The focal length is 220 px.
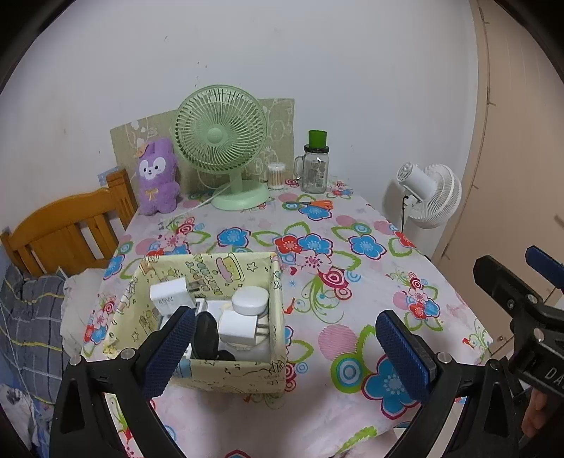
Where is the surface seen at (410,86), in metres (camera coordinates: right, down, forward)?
(0.509, -0.647, 0.581)

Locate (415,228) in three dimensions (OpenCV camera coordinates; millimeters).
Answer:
(769, -105, 1103)

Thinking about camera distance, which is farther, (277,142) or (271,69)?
(277,142)

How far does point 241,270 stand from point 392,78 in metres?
0.857

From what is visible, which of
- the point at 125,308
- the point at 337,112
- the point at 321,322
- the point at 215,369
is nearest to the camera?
the point at 215,369

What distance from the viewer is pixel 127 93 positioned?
39.2 cm

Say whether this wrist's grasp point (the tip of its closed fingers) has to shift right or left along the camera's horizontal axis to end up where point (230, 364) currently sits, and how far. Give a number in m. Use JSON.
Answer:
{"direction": "left", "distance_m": 0.046}

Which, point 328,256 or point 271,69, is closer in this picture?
point 328,256

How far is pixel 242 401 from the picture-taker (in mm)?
210

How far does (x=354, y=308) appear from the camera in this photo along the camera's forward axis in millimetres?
319

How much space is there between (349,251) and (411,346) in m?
0.364

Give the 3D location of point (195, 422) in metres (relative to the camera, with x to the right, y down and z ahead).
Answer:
(-0.107, 0.212, 0.179)

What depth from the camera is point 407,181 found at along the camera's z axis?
2.252 ft

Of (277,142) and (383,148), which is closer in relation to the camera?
(277,142)

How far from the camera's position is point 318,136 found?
534mm

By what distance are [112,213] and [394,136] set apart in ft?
3.666

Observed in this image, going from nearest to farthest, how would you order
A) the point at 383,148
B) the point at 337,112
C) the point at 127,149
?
the point at 127,149 → the point at 337,112 → the point at 383,148

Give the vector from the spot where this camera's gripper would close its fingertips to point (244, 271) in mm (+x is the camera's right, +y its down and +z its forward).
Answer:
(-52, -1, 153)

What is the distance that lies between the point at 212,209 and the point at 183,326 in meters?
0.517

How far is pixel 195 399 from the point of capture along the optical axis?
8.02 inches

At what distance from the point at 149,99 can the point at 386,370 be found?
0.829 meters

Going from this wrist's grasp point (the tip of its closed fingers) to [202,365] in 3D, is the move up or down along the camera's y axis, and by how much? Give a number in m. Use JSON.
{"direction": "down", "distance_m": 0.068}

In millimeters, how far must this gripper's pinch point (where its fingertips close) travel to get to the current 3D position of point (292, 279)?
239

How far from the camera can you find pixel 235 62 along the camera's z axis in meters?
0.447

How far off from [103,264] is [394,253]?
983mm

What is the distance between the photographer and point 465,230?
97.1cm

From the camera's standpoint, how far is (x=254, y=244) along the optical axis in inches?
17.52
